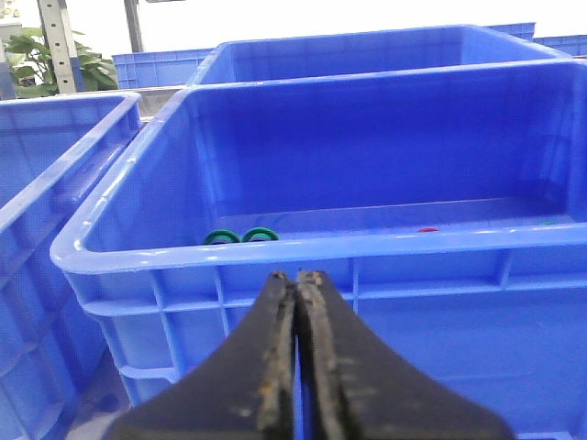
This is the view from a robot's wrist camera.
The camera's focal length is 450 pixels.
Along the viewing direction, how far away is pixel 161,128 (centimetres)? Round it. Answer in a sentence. Pixel 161,128 has a depth from the camera of 37 centimetres.
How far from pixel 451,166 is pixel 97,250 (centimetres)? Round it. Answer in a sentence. The segment joining pixel 97,250 and pixel 451,166 has a length of 40 centimetres.
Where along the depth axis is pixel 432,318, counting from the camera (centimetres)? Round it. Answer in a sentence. Seen from the camera, pixel 432,318 lies at a depth of 22 centimetres.
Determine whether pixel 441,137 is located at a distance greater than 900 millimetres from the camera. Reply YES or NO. NO
